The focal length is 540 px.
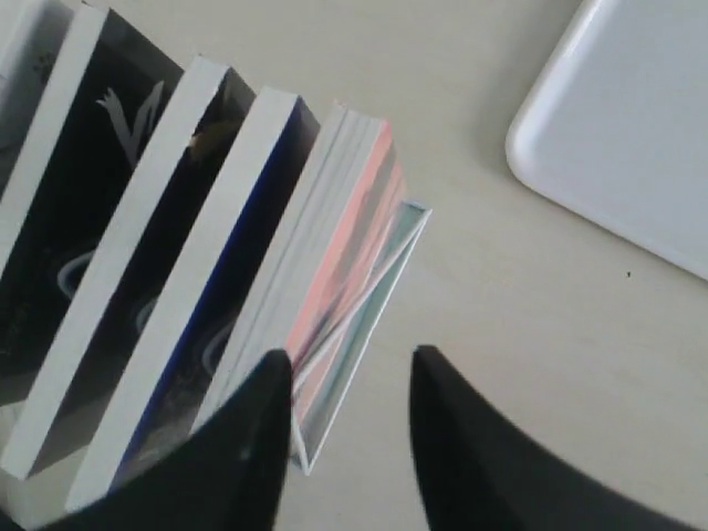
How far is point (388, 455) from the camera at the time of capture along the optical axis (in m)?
0.350

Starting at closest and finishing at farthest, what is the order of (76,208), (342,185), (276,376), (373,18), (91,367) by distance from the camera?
1. (276,376)
2. (342,185)
3. (91,367)
4. (76,208)
5. (373,18)

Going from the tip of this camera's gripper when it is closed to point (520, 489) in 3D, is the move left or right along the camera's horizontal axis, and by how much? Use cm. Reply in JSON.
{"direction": "right", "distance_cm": 2.1}

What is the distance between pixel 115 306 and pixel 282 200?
64mm

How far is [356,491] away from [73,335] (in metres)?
0.241

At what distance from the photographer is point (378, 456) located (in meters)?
0.352

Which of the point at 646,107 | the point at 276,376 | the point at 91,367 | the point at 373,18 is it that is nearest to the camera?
the point at 276,376

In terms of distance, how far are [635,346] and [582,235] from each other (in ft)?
0.239

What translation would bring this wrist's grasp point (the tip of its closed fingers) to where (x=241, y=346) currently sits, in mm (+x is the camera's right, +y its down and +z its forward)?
(-31, -2, 36)

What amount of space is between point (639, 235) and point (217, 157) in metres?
0.259

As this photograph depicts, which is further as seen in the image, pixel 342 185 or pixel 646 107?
pixel 646 107

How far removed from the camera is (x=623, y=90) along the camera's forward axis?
1.117 ft

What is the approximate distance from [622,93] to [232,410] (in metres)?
0.336

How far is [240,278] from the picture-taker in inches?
7.32

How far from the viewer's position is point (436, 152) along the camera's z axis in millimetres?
363

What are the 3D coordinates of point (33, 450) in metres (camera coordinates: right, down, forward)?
(-0.099, 0.064, 0.170)

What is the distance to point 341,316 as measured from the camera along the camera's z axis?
218 millimetres

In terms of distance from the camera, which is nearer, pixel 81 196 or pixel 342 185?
pixel 342 185

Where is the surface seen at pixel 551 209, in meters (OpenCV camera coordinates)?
(0.125, -0.022, 0.345)

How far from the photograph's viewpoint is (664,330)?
325 mm

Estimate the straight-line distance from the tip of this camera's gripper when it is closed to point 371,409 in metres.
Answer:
0.247

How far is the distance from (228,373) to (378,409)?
216 mm

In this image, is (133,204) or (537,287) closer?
(133,204)

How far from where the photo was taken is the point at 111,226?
16.9 centimetres

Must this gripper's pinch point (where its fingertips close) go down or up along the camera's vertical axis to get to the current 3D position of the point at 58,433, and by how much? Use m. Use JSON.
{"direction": "down", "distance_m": 0.029}

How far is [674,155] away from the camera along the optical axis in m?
0.331

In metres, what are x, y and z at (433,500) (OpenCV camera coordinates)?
(0.014, 0.043, 0.093)
